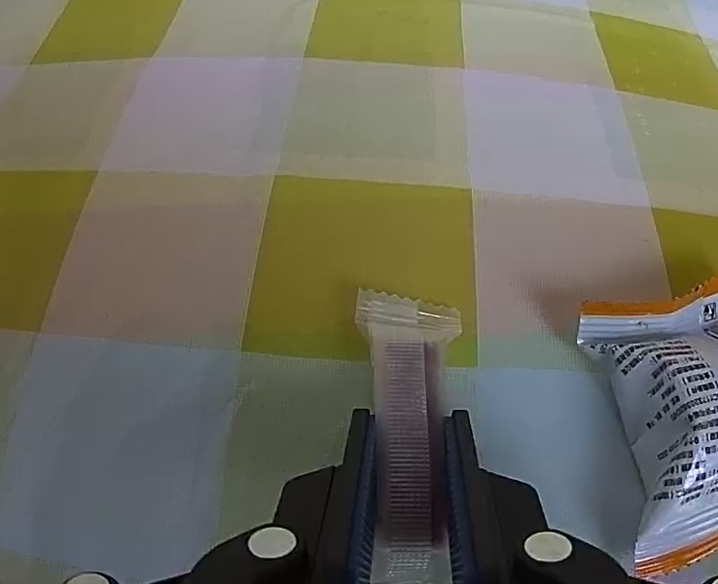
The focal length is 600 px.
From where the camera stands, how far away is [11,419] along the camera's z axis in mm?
132

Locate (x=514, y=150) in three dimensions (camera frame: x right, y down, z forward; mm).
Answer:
(48, -44, 178)

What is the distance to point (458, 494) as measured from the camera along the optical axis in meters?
0.092

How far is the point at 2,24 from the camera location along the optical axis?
206 mm

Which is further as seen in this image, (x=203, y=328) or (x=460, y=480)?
(x=203, y=328)

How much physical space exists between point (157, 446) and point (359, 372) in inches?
2.00

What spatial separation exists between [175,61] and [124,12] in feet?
0.154

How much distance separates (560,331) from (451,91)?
0.303 ft

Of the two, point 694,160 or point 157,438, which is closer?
point 157,438

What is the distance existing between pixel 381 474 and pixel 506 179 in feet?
0.316

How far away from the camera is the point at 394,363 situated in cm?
13.7

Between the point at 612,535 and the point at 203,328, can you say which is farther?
the point at 203,328

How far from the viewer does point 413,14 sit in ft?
0.704

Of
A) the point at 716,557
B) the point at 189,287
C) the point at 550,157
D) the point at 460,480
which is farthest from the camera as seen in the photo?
the point at 550,157

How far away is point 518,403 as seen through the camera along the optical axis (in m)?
0.136

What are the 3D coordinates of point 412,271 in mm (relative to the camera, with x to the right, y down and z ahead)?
(14, -5, 154)

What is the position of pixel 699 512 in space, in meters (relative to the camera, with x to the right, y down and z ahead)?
(0.071, 0.047, 0.106)

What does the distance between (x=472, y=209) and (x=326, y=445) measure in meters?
0.078

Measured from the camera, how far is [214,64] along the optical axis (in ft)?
0.646

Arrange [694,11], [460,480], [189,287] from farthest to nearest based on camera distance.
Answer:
[694,11]
[189,287]
[460,480]

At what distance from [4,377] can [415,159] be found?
0.132m

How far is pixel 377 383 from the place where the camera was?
134mm

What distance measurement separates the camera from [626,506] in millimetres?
123
